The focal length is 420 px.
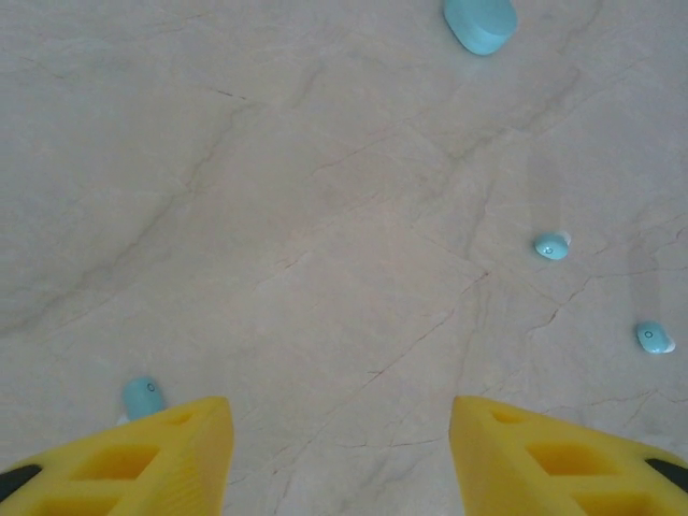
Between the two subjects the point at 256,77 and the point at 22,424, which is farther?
the point at 256,77

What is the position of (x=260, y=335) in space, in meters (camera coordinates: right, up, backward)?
(-0.042, -0.042, -0.231)

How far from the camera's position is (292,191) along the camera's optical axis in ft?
0.839

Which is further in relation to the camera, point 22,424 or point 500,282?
point 500,282

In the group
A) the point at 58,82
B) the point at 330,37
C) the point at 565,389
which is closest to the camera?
the point at 58,82

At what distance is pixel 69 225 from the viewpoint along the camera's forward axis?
0.222 meters

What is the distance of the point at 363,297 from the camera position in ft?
0.820

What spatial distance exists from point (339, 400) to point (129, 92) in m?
0.216

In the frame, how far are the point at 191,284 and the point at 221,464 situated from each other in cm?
15.4

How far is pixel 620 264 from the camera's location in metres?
0.301

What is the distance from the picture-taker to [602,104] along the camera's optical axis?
0.336 metres

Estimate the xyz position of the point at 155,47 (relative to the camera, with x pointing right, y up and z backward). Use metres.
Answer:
(-0.113, 0.131, -0.258)

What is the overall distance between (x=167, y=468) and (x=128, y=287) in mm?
179

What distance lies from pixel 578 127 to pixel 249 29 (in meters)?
0.254

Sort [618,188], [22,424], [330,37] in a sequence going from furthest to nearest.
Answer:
[618,188] > [330,37] > [22,424]

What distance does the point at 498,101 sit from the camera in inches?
12.23

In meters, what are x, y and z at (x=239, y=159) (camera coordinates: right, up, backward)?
(-0.059, 0.060, -0.253)

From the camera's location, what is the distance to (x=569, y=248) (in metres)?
0.293

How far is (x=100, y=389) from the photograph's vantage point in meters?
0.207

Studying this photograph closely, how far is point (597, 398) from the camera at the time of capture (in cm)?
26.9

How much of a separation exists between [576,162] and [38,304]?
359mm

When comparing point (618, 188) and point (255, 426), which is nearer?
point (255, 426)

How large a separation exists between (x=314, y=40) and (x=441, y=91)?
0.314ft
